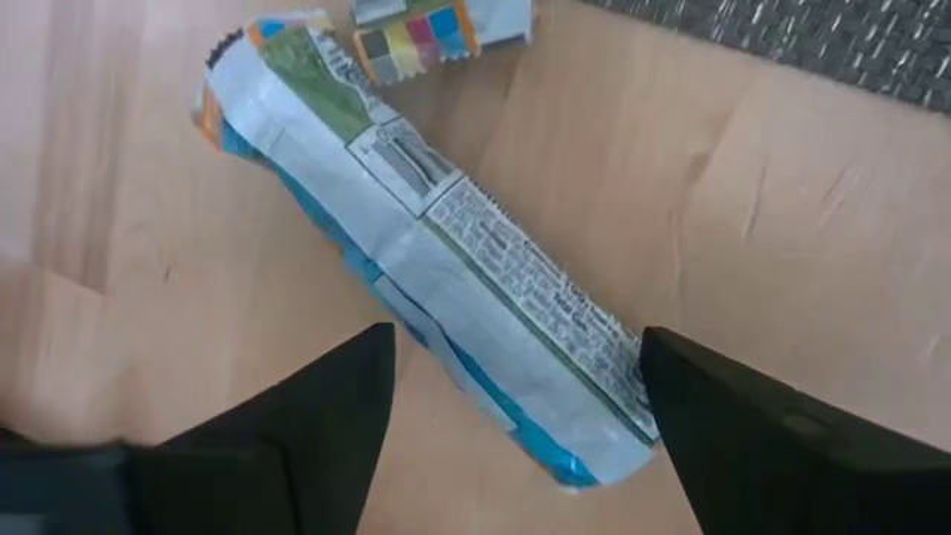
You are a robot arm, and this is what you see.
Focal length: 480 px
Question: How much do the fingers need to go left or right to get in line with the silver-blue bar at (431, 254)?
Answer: Left 1.9 cm

